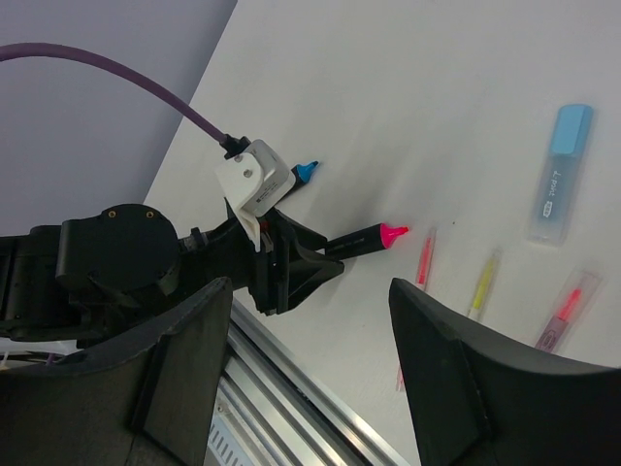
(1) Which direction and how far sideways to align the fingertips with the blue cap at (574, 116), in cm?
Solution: 21.1 cm right
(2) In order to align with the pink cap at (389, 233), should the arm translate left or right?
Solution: Right
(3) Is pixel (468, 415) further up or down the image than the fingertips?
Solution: Down
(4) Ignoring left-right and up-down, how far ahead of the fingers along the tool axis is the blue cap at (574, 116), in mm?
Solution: 185 mm
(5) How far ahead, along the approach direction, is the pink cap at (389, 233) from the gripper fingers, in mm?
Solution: 166 mm
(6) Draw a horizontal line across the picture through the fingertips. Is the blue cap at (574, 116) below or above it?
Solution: Above
